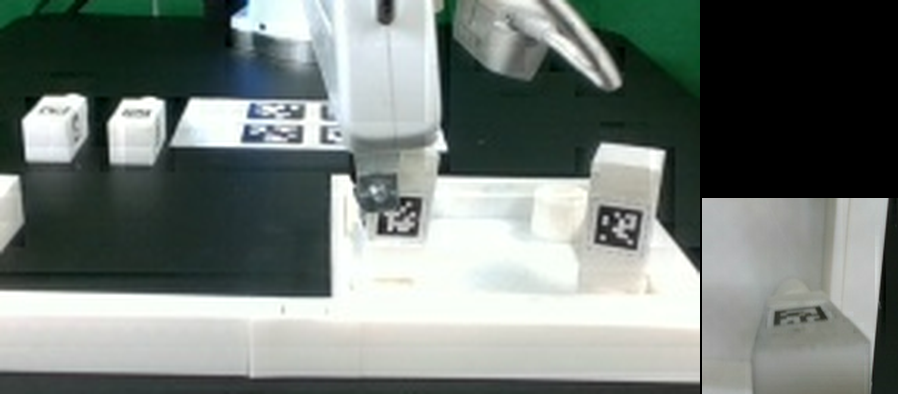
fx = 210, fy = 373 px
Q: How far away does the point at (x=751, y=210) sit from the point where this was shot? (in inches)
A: roughly 5.4 in
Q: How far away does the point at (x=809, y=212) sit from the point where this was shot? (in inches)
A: roughly 5.5 in
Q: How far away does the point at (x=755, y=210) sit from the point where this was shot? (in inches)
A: roughly 5.4 in
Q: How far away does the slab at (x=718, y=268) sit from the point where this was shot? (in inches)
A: roughly 5.5 in
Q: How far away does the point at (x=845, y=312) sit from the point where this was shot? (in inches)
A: roughly 4.9 in
